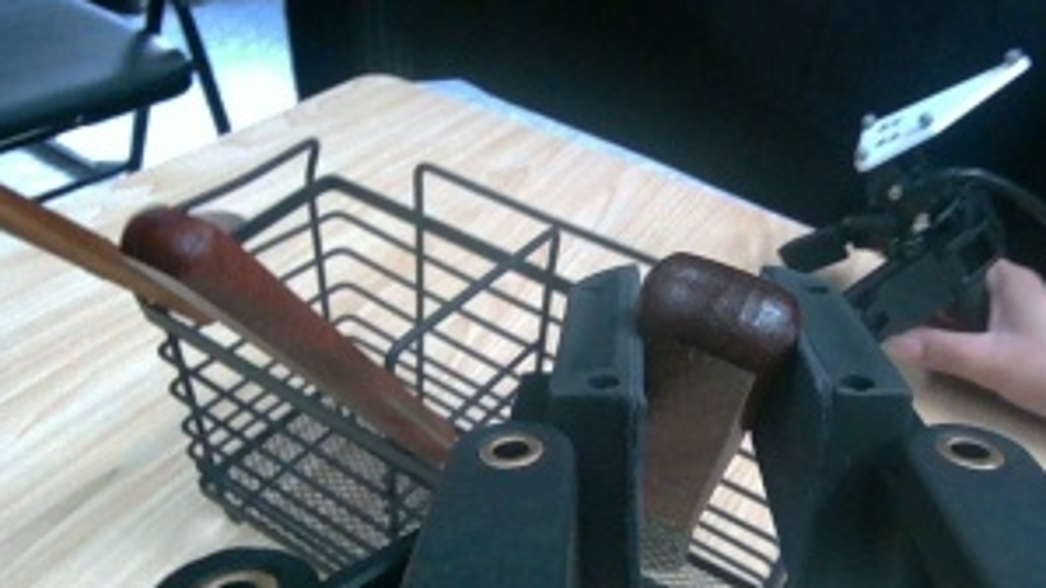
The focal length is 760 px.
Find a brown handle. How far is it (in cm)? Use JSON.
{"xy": [176, 243], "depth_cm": 11.2}
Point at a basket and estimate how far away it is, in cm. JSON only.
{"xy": [341, 502], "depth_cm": 31.4}
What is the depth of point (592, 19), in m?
1.506
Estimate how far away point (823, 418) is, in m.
0.077
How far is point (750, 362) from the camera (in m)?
0.091
